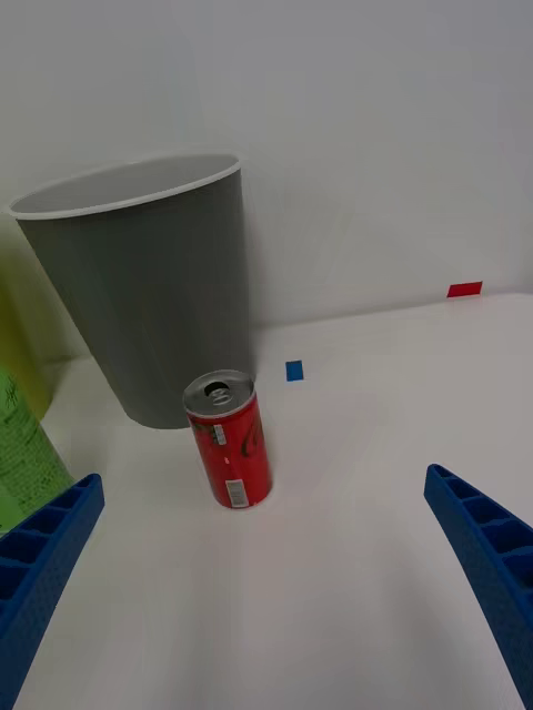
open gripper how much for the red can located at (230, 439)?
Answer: 1.9 inches
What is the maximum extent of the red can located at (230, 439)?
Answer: 4.4 inches
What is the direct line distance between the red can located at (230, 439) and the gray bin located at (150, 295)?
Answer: 5.3 inches
